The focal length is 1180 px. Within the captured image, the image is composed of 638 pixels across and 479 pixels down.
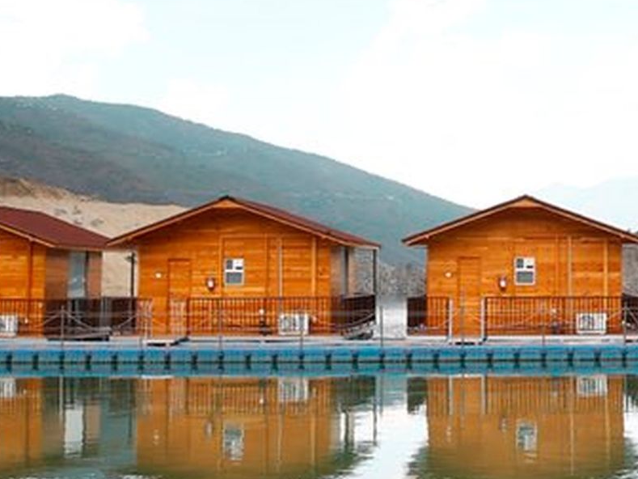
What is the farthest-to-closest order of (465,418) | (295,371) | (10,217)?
(10,217) > (295,371) > (465,418)

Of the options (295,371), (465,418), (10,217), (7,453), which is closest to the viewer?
(7,453)

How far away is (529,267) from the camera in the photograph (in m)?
36.7

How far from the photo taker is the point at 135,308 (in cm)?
3843

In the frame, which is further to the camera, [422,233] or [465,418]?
[422,233]

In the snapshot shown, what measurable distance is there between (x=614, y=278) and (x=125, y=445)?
20579mm

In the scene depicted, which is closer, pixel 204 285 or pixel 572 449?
pixel 572 449

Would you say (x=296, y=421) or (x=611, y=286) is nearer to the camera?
(x=296, y=421)

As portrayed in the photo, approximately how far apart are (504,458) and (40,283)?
21.8 metres

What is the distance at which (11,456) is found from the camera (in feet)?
62.7

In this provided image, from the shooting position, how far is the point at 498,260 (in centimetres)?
3670

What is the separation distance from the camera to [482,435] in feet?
68.9

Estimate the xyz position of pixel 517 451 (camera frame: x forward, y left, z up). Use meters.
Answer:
(19.28, -3.22, -3.45)

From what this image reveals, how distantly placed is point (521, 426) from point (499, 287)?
14907 millimetres

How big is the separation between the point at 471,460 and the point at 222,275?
63.6 ft

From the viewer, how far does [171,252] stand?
123 ft

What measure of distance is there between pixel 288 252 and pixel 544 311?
806 centimetres

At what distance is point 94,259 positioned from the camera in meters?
42.9

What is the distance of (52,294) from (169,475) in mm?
21524

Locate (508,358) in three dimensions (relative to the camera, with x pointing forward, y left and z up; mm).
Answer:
(32710, -5208, -3286)

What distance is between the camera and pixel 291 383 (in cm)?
2951

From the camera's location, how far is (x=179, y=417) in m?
23.5

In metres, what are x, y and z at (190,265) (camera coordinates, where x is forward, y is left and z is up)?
(37.16, 4.05, -0.83)
